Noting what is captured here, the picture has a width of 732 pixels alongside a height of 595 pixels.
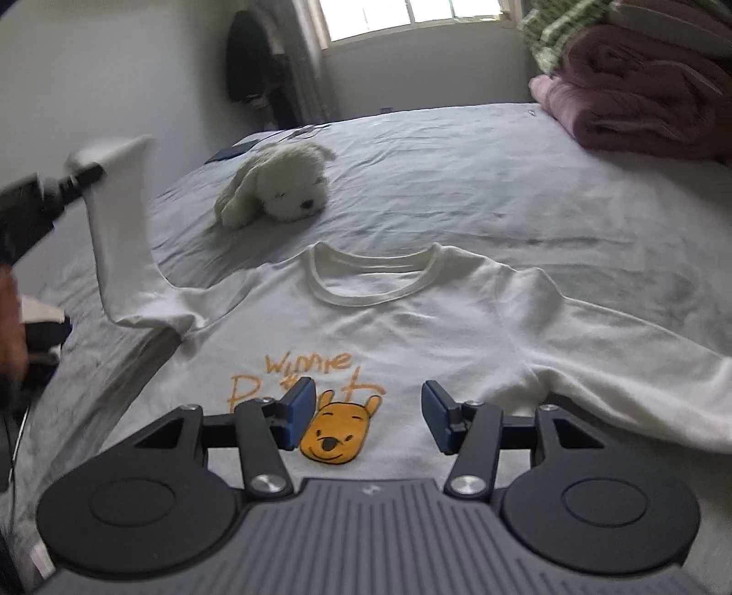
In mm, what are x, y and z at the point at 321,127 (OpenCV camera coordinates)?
(-211, -791, 1363)

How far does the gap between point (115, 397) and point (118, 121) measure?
194.5cm

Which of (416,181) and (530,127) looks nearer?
(416,181)

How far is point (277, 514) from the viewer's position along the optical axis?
0.05m

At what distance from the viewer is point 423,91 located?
2.00m

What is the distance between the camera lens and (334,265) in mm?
392

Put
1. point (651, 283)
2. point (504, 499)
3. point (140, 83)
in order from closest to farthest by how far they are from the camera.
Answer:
point (504, 499) < point (651, 283) < point (140, 83)

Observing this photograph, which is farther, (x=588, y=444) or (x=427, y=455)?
(x=427, y=455)

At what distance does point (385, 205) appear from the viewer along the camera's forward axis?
0.51 m

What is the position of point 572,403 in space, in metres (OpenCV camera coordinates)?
(0.136, 0.066, 0.191)

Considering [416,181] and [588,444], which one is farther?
[416,181]

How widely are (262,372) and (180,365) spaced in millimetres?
110

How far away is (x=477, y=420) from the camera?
3.42 inches

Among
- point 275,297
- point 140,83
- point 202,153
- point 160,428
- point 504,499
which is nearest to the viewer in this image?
point 504,499

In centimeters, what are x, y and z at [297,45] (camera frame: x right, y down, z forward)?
(-51.7, -187.8, 189.3)

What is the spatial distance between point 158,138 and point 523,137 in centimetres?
204.0

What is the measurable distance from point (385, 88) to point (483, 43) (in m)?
0.79

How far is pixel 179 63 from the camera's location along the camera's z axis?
158.9 cm

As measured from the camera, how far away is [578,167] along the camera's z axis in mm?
494

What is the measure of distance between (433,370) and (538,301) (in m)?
0.11

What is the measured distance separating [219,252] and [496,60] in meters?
2.18

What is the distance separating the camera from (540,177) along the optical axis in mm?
483

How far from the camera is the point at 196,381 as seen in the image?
294 mm
